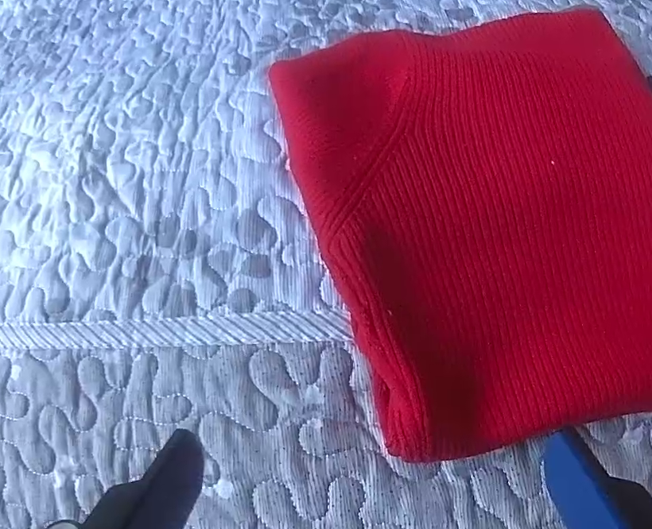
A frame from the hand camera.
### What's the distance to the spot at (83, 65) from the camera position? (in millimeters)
That's 366 mm.

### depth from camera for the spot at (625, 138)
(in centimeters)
I'd estimate 22.8 cm.

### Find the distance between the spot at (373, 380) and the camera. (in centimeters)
The spot at (373, 380) sits about 21.5 cm away.

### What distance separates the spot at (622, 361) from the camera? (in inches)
I'd estimate 7.4 in.

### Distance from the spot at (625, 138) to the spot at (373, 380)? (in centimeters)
Estimated: 19.1 cm.

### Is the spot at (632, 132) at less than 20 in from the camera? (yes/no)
Yes.

